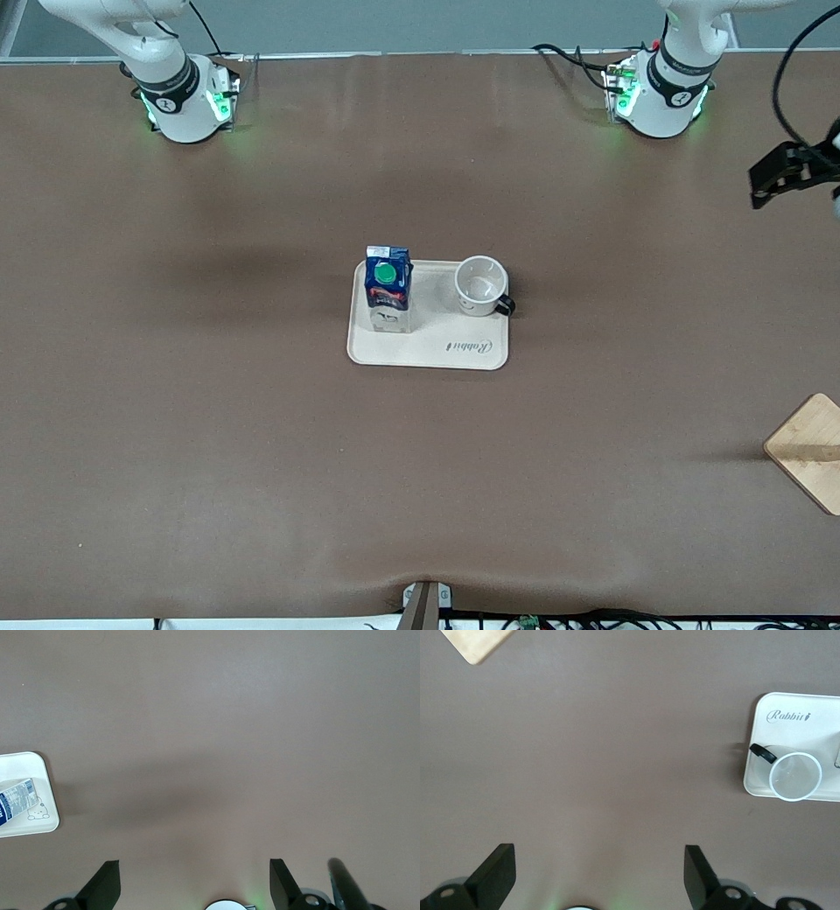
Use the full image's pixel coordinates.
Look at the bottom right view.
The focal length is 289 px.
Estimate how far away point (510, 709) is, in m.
0.61
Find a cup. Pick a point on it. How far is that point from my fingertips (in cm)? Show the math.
Where the fingertips would meet: at (599, 860), depth ~ 16.4 cm
Cup: at (795, 776), depth ~ 60.3 cm
Ahead = object depth - fingertip depth = 60.3 - 16.4 = 43.9 cm
Right of the fingertips ~ 38.6 cm
Down from the fingertips ~ -0.8 cm
Total distance = sqrt(ahead**2 + right**2 + down**2) = sqrt(43.9**2 + 38.6**2 + (-0.8)**2) = 58.5 cm
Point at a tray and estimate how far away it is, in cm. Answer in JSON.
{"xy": [793, 718], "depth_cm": 58.8}
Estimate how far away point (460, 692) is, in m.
0.60
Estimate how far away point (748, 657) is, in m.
0.57
